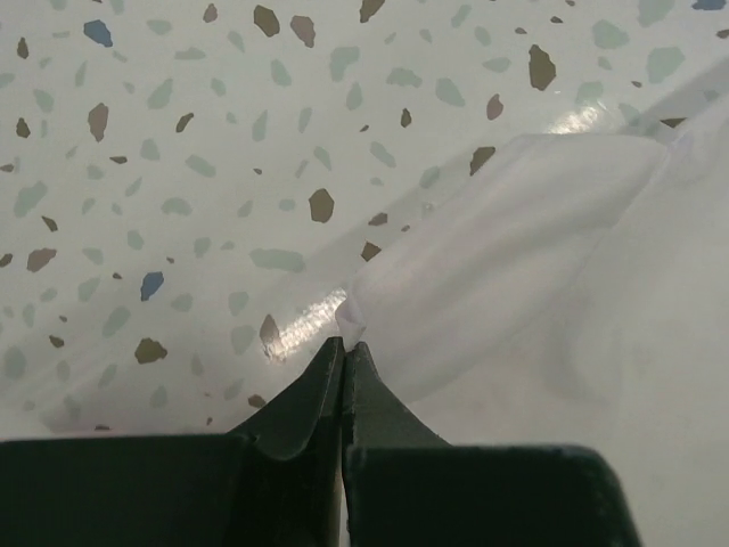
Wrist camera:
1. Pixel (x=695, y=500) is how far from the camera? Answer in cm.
22.6
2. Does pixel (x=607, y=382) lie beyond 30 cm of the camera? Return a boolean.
false
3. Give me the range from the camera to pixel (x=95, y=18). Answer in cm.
26.2
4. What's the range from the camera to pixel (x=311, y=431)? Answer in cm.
7.6
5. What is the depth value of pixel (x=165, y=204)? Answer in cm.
25.6
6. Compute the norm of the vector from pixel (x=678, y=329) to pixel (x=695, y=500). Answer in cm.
8.8
